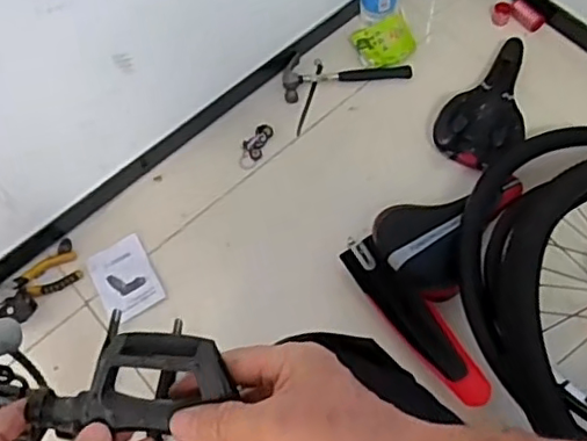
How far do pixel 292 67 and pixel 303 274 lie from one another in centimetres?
41.6

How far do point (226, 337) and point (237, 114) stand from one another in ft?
1.335

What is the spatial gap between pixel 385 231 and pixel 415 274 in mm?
78

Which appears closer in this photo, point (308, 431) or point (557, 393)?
point (308, 431)

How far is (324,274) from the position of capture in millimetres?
1022

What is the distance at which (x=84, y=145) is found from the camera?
1015 mm

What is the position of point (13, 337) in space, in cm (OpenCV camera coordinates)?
(-21.7, 9.0, 53.5)

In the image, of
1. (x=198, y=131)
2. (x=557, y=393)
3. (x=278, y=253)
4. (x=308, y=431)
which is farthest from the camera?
(x=198, y=131)

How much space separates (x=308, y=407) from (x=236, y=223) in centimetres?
77.0

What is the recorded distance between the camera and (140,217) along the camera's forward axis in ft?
3.738

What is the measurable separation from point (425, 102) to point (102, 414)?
929 millimetres

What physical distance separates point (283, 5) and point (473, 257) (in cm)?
53.1

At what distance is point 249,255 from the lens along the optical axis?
1070mm

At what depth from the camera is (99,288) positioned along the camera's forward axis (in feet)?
3.580

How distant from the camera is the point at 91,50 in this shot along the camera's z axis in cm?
93.1

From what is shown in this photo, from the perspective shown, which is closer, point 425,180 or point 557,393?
point 557,393

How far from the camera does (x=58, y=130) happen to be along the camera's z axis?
0.976m

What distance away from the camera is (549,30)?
1.211 meters

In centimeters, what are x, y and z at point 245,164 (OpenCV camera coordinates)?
(-8.2, -9.7, 116.4)

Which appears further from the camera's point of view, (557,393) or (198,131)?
(198,131)

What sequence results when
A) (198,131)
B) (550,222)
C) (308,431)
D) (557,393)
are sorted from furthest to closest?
1. (198,131)
2. (550,222)
3. (557,393)
4. (308,431)

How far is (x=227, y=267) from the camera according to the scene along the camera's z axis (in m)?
1.072

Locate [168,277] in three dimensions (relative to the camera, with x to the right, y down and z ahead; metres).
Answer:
(-0.197, 0.090, 1.081)
